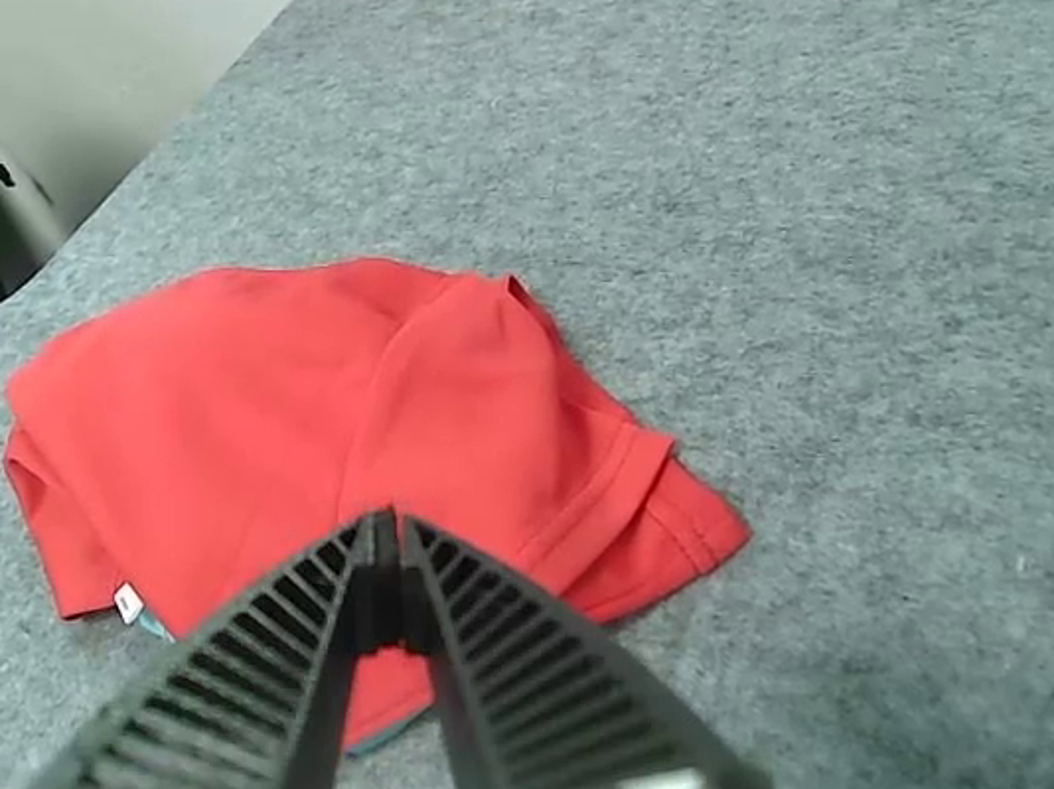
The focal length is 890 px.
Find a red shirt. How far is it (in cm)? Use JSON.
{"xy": [318, 403], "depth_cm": 27.5}
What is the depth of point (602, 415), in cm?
28.6
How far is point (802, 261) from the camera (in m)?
0.312
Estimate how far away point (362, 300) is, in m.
0.296
